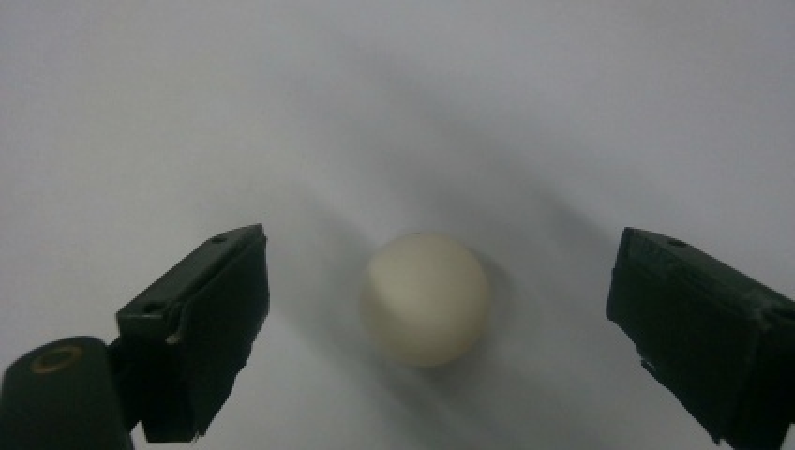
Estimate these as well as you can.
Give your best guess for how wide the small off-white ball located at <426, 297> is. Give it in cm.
~3.9cm
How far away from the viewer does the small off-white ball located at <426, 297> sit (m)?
~0.110m
